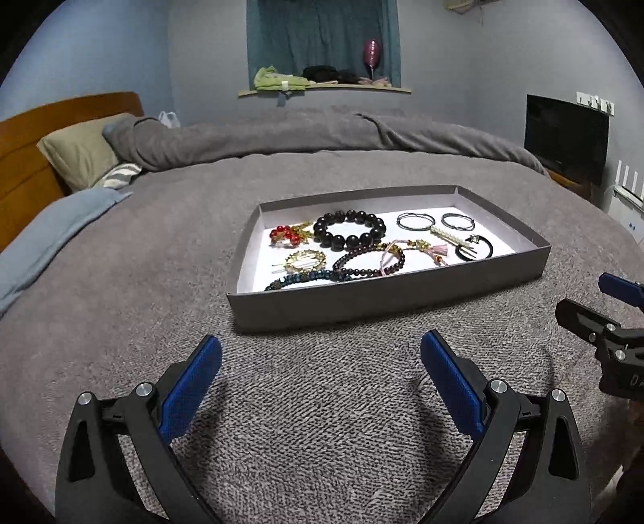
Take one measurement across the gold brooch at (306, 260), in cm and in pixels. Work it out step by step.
Physical size ≈ 5.3 cm
Edges: (272, 266), (326, 257)
Size in pixels = √((326 − 272)² + (266 − 257)²) = 55 px
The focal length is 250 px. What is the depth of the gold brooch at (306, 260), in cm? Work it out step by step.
Distance = focal length × physical size / size in pixels = 250 × 5.3 / 55 = 24.1 cm
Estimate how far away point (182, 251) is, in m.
0.278
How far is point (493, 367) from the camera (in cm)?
11.9
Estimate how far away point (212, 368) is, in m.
0.099
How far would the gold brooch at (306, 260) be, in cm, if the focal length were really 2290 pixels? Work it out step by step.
Distance = focal length × physical size / size in pixels = 2290 × 5.3 / 55 = 220.7 cm
